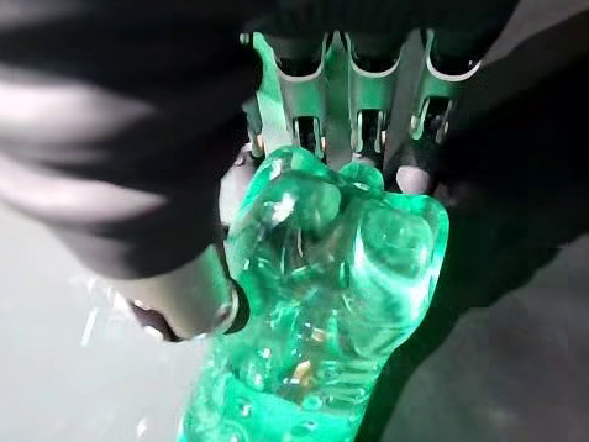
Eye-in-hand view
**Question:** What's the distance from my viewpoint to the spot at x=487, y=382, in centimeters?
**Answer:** 14 cm.

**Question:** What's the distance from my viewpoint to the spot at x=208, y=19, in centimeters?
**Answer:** 5 cm.

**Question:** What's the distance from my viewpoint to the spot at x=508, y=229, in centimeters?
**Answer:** 15 cm.

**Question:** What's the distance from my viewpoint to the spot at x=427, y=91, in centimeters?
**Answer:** 13 cm.

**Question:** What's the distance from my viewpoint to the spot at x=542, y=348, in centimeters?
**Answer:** 13 cm.

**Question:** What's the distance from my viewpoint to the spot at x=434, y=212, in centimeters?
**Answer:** 12 cm.

